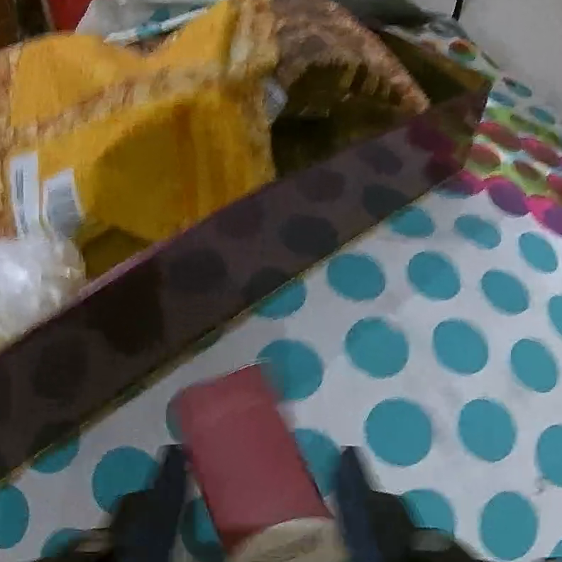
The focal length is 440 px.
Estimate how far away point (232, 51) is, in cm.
13.1
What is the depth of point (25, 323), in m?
0.13
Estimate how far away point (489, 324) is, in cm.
16.2
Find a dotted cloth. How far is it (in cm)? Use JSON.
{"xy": [510, 419], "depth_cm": 14.2}
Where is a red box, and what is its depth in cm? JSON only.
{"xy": [255, 461], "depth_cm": 10.7}
